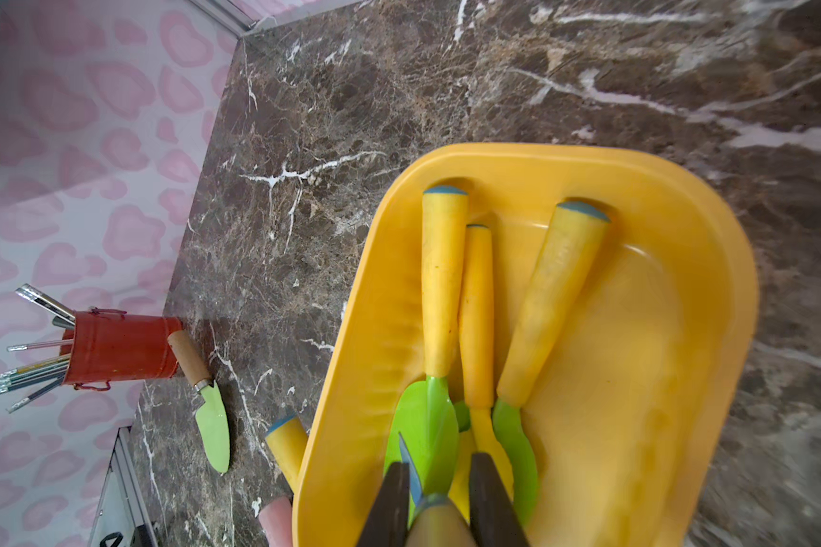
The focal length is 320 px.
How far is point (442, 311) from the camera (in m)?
0.183
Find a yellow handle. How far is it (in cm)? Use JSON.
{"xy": [577, 228], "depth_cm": 14.5}
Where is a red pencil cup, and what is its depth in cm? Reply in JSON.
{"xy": [118, 348], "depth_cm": 43.8}
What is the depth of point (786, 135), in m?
0.139
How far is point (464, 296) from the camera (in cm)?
18.6
